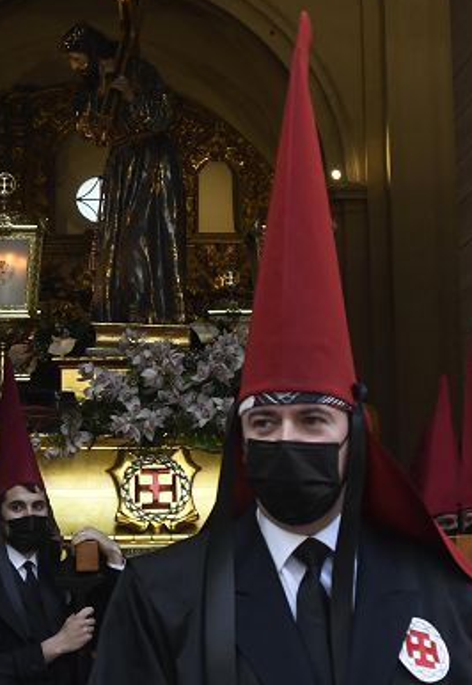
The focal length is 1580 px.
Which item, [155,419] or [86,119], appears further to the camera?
[86,119]

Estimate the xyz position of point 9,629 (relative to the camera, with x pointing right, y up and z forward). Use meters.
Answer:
(-0.78, -0.99, 5.42)

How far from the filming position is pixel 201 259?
17.6 metres

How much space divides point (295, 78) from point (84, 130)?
6937 mm

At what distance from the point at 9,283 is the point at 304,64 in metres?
4.89

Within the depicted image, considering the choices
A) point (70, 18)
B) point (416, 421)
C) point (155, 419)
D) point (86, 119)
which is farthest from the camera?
point (70, 18)

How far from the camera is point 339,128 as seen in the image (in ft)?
46.1

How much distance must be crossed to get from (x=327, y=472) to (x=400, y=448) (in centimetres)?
1051

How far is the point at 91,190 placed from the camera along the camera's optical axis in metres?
18.2

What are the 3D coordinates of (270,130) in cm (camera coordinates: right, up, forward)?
(36, 218, 1643)

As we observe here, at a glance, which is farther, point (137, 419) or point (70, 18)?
point (70, 18)

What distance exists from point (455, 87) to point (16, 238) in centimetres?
253

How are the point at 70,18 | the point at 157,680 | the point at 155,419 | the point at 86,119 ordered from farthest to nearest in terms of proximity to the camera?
the point at 70,18, the point at 86,119, the point at 155,419, the point at 157,680

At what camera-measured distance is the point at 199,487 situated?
7.43m

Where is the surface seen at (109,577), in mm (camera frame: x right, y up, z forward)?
(-433, -803, 5381)

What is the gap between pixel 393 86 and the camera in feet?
44.6

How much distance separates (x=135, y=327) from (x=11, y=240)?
3.20 feet

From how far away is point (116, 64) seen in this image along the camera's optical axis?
9283 millimetres

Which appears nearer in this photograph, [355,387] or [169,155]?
[355,387]

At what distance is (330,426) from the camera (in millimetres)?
2580

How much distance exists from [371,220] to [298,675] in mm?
11556

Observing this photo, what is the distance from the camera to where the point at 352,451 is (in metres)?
2.59

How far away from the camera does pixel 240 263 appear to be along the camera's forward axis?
57.1 ft
